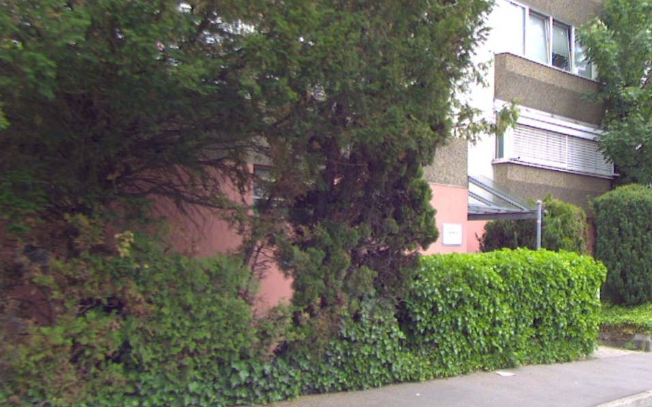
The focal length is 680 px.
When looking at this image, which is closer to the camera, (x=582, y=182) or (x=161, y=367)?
(x=161, y=367)

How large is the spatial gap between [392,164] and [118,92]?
10.1ft

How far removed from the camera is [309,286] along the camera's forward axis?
22.2 feet

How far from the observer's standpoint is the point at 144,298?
18.6 feet

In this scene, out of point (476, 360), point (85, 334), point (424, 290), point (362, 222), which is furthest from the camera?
point (476, 360)

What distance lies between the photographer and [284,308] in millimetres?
6568

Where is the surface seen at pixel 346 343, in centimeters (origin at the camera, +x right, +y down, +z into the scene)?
(22, 144, 712)

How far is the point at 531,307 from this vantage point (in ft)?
30.4

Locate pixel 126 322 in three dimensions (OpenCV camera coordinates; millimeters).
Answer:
(-1637, 948, 5577)

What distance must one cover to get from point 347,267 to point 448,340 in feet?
5.09

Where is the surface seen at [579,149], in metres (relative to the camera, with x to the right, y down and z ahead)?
(7.12, -1.46, 18.87)

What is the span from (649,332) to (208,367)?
8.58 m

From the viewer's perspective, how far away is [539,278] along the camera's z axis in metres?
9.29

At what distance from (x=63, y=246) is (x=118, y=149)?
3.15 feet

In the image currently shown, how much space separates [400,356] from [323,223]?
5.74 feet

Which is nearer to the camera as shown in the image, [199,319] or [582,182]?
[199,319]

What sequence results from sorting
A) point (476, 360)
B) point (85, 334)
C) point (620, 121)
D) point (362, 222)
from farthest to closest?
point (620, 121) → point (476, 360) → point (362, 222) → point (85, 334)

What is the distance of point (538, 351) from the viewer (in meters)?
9.24

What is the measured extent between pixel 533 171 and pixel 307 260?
40.6ft

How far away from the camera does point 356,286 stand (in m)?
7.39

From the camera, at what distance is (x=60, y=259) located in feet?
17.4

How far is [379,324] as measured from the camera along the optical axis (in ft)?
24.0

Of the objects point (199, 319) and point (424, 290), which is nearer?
point (199, 319)
